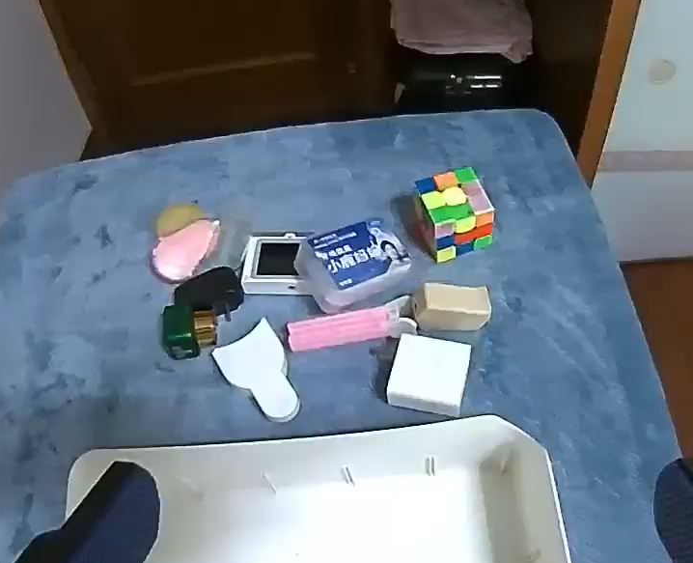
Q: Locate the colour cube with one point. Return JSON.
A: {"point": [454, 215]}
Q: Give a pixel on the white scraper, and its distance along the optical axis in centimetres. Return JSON.
A: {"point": [258, 370], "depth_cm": 46.3}
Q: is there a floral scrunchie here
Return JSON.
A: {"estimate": false}
Q: How much is the distance from the spot at pixel column 561, row 489 to the white square charger at column 427, row 375 in centimetres? Return JSON.
A: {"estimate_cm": 13.2}
